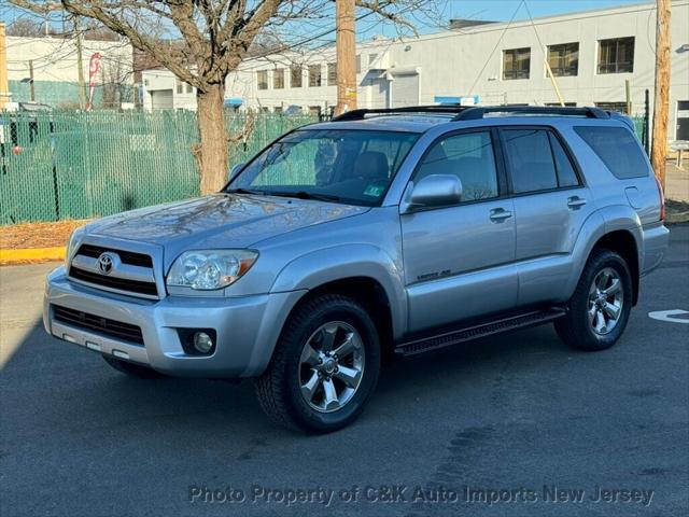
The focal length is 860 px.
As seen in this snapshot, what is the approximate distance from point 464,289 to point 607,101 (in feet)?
147

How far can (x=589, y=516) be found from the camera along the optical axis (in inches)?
158

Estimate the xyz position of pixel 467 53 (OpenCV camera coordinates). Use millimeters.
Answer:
(7786, -12954, 54281)

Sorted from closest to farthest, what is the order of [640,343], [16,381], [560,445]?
[560,445] → [16,381] → [640,343]

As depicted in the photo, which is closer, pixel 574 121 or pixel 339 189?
pixel 339 189

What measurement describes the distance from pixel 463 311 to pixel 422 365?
99 cm

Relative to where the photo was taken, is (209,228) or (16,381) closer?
(209,228)

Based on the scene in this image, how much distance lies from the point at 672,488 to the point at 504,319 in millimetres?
1947

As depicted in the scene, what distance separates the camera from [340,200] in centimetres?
541

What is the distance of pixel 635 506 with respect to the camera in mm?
4113

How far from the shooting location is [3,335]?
739 centimetres

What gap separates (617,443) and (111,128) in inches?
486

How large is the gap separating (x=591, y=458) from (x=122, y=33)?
358 inches

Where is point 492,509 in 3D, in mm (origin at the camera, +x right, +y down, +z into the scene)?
(699, 1187, 4059)

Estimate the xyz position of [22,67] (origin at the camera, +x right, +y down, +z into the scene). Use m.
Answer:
(-21.70, -12.86, 57.84)

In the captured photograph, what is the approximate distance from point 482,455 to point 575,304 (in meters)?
2.31

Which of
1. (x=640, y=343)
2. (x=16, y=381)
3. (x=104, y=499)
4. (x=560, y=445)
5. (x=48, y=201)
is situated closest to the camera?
(x=104, y=499)

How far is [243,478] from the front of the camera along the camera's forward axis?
4.39 metres

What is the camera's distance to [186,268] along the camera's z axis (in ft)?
14.9

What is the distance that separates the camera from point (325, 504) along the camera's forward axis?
4.11 meters

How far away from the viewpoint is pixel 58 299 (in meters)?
5.07

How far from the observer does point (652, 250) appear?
23.7ft

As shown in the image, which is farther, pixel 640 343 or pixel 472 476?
pixel 640 343
